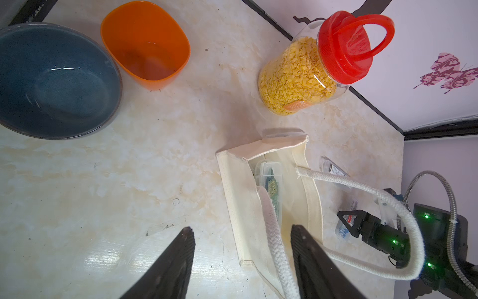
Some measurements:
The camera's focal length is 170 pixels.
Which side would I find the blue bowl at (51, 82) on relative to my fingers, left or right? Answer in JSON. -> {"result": "left"}
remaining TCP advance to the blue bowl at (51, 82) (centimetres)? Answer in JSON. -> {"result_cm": 20.2}
